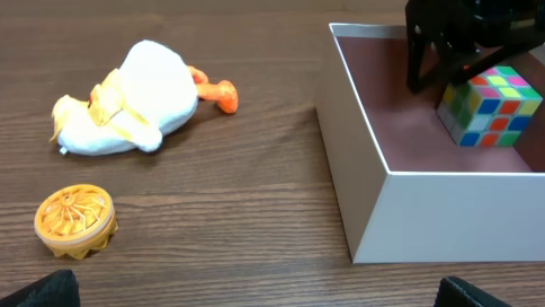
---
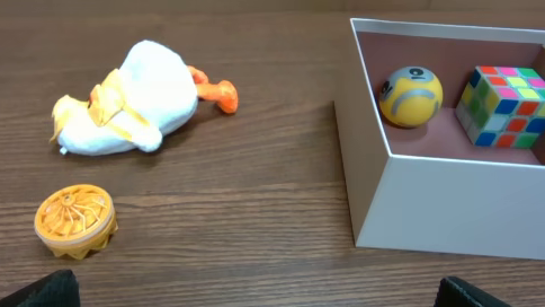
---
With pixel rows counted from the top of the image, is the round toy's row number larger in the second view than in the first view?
No.
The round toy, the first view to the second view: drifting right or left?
Right.
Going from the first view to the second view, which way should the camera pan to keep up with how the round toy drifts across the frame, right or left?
Right.
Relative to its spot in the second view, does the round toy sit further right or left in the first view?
Left.
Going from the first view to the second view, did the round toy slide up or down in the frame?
Up.
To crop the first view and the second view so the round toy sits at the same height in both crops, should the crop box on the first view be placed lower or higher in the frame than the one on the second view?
Lower.
